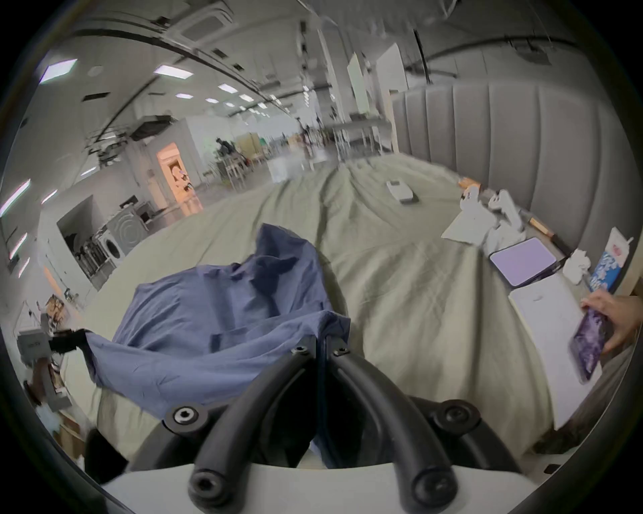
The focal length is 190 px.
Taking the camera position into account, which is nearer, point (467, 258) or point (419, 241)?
point (467, 258)

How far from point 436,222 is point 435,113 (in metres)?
0.496

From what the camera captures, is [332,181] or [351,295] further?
[332,181]

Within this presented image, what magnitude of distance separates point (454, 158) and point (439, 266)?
511 mm

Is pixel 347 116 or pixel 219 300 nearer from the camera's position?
pixel 219 300

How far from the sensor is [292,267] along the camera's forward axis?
329 mm

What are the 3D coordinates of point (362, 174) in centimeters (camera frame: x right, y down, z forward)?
(15.9, -32.6, 69.4)

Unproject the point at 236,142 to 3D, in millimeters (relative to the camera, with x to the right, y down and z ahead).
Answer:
(-3234, -4364, 5938)

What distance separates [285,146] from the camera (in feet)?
20.720

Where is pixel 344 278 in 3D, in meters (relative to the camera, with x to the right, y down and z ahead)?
(0.036, 0.034, 0.294)

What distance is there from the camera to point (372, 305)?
0.243 metres

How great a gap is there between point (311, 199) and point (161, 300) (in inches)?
20.75

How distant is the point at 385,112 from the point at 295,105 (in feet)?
15.451

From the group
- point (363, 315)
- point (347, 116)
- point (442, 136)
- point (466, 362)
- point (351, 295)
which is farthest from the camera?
point (347, 116)

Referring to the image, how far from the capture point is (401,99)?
633 mm

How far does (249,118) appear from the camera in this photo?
5564mm

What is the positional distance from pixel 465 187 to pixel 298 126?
7.337 m

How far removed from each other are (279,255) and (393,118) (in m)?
0.968

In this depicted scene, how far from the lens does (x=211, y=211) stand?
0.843m

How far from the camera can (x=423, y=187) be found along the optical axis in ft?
1.611

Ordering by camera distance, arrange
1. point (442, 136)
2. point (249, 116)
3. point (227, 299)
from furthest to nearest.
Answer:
point (249, 116) > point (442, 136) > point (227, 299)

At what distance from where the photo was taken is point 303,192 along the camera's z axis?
0.669m

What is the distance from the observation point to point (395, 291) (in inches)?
9.88
